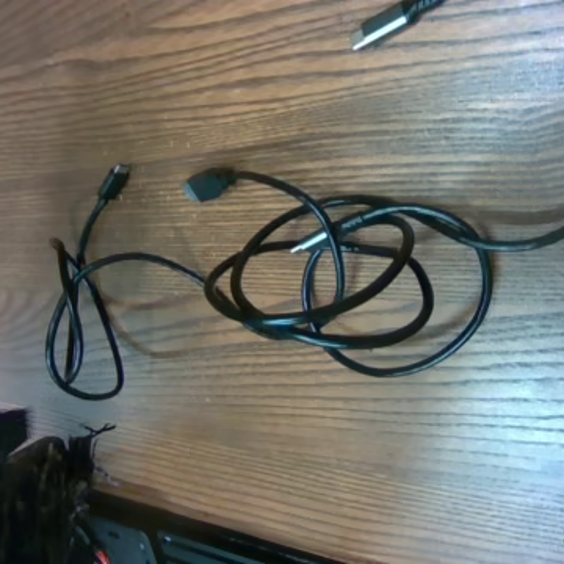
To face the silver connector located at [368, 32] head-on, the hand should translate 0.014 meters to the right and 0.078 meters up.
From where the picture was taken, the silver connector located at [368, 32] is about 0.228 meters away.
